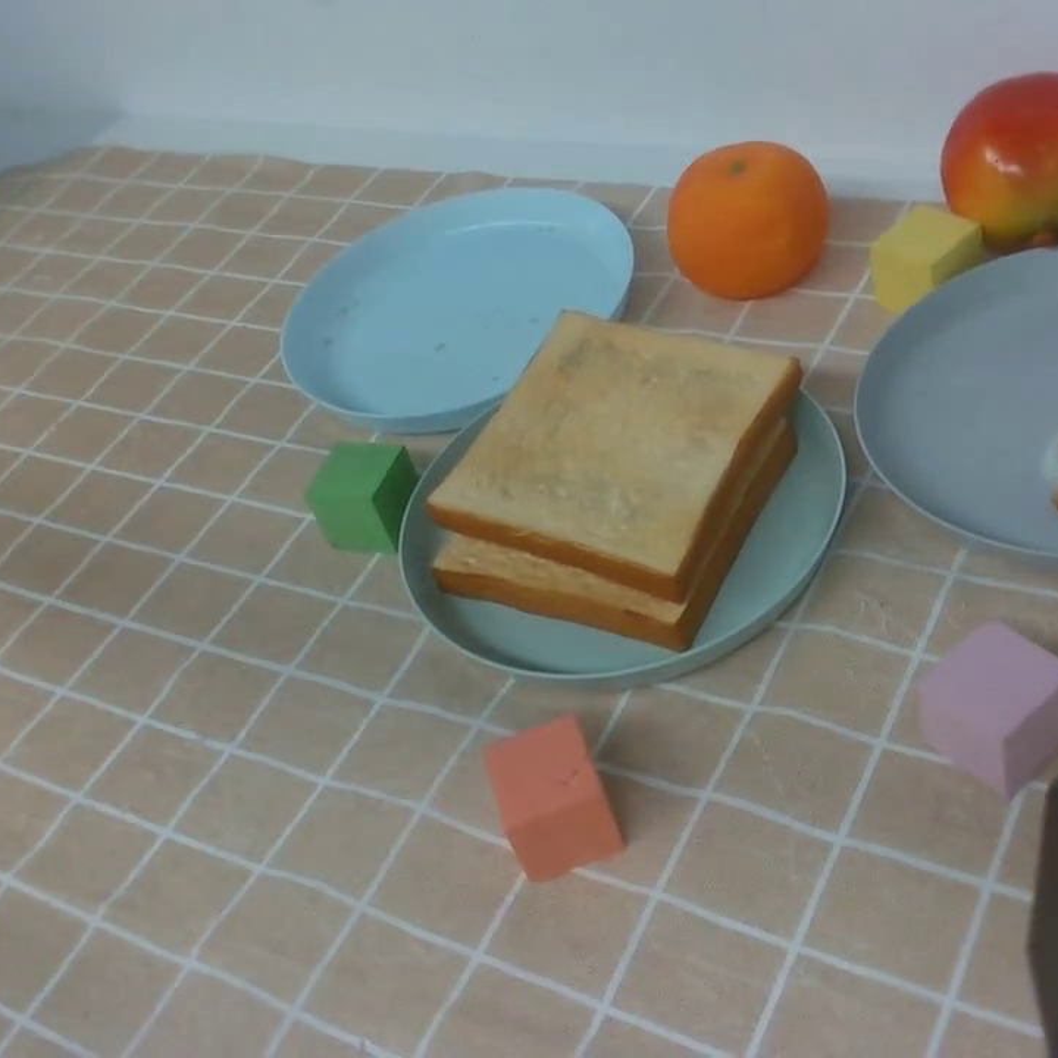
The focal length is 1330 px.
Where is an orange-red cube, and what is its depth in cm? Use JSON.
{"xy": [545, 783], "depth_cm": 43.3}
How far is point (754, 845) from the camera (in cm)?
43.9
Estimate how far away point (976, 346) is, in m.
0.574
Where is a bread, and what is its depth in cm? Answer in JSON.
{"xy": [591, 482], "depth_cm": 51.8}
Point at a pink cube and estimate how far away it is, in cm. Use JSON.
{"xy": [1002, 685], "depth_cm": 41.8}
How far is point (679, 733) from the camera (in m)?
0.477
